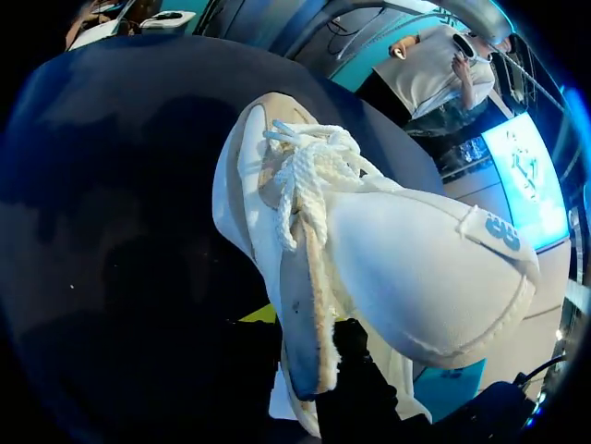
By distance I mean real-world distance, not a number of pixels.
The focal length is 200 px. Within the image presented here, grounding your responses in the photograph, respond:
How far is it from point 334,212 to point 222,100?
0.20 meters

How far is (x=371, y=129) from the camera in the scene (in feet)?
1.15

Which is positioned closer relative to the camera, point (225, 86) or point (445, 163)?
point (225, 86)

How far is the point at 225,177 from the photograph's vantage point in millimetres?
114

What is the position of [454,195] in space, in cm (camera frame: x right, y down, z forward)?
(163.5, -31.5, 146.0)

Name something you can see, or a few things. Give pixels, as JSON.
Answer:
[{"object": "shoe", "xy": [369, 250]}]

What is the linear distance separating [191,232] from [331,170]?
110 millimetres

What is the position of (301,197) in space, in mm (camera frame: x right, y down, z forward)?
(3, -11, 73)

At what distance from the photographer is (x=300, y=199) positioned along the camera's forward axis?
0.07 m

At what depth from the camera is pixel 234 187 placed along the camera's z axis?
0.11 metres

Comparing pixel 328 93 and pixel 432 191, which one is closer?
pixel 328 93

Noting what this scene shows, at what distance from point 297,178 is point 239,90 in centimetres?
20.4

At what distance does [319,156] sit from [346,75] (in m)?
2.58

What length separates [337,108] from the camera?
300mm

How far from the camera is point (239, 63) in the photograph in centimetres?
21.0

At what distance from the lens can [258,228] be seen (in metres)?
0.10

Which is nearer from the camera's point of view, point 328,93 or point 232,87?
point 232,87

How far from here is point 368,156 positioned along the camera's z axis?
0.30 metres
